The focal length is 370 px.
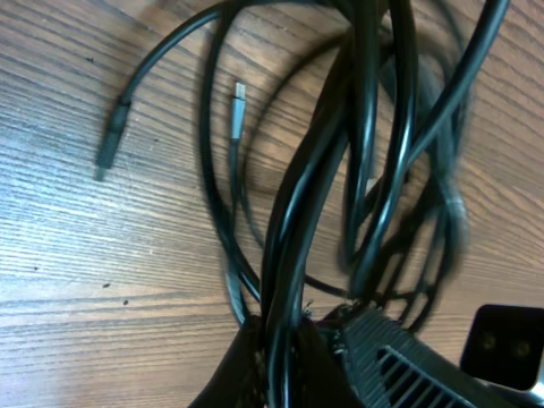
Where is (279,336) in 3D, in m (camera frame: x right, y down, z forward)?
(0.002, 0.029, 0.081)

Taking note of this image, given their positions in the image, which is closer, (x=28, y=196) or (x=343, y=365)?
(x=343, y=365)

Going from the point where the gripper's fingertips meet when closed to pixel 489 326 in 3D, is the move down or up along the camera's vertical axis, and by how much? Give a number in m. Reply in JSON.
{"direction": "down", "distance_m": 0.030}

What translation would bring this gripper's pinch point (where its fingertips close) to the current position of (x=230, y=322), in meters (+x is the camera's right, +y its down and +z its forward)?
(-0.035, 0.060, 0.197)

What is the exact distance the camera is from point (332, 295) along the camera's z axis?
32.1 cm

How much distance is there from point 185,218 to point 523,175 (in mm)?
299

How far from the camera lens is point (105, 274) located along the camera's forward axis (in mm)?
223

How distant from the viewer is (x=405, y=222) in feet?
0.962

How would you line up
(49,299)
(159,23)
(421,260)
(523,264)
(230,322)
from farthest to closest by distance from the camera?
(523,264) → (421,260) → (230,322) → (49,299) → (159,23)

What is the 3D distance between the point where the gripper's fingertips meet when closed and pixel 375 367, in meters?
0.046

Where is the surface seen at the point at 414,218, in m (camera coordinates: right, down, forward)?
(0.116, 0.012, 0.296)

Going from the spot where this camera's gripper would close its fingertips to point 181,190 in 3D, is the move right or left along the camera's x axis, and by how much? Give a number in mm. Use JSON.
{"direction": "left", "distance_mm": 52}

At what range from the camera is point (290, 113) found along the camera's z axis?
205mm

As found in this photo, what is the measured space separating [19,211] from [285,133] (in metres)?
0.141

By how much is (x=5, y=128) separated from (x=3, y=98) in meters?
0.014

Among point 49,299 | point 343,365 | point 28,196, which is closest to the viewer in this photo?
point 343,365

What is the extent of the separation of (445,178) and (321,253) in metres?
0.115

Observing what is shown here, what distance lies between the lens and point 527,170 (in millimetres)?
323

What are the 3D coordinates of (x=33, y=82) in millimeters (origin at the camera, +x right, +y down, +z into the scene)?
(-98, -50, 154)

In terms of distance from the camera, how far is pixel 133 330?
25.9cm

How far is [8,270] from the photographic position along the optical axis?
0.651 feet

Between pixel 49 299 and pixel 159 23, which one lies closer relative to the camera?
pixel 159 23

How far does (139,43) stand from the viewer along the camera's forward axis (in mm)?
159

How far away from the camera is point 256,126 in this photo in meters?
0.202

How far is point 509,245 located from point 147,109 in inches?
15.64

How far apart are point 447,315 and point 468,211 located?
176 mm

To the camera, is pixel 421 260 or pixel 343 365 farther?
pixel 421 260
